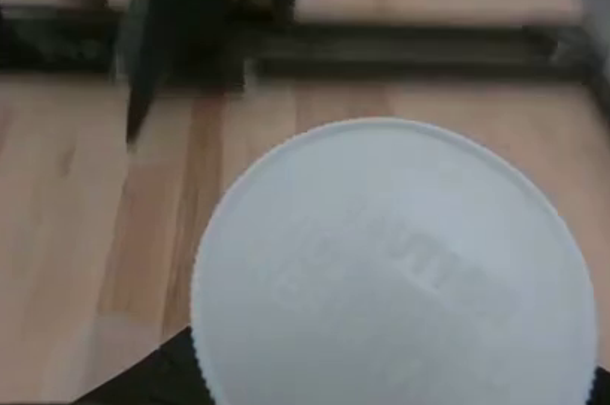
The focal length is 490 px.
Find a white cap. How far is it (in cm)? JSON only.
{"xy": [392, 304], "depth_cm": 6.0}
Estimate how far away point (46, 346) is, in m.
0.287
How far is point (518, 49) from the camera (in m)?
0.456
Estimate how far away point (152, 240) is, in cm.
33.2
